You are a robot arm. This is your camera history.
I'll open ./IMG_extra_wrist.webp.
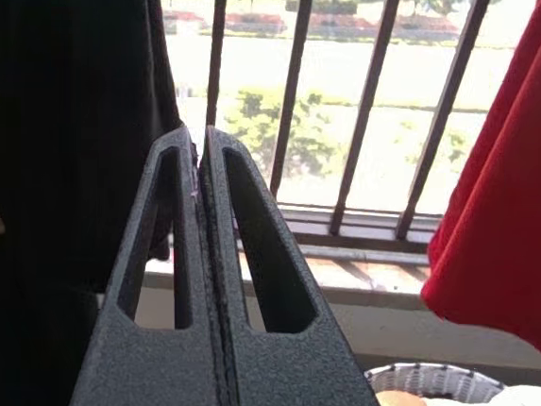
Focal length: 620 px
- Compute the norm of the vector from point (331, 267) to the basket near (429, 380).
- 0.302 meters.
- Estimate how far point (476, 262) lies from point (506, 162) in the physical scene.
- 0.105 meters.
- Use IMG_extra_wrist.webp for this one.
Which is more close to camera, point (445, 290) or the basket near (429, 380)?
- Point (445, 290).
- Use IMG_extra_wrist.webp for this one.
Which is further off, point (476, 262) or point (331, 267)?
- Point (331, 267).
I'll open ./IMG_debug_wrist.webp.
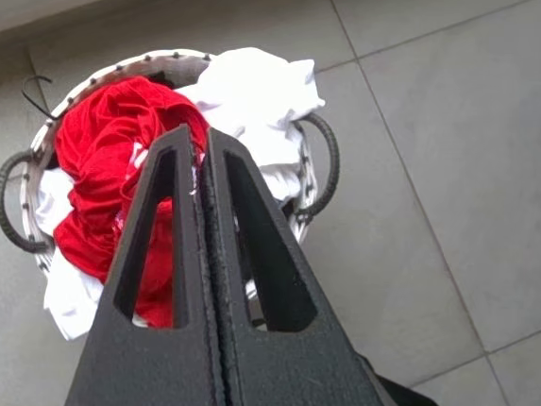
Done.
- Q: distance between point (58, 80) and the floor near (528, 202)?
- 0.956 meters.
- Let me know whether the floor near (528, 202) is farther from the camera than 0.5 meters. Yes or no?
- Yes.
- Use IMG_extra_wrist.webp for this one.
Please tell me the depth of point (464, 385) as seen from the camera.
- 1.053 meters.
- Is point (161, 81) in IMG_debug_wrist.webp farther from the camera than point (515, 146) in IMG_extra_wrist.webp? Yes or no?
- Yes.
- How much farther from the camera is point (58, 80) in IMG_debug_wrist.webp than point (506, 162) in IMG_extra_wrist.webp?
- 0.507 meters.
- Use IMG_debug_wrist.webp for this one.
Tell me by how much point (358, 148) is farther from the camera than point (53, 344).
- 0.183 meters.
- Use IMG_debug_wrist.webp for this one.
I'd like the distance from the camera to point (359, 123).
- 1.254 meters.
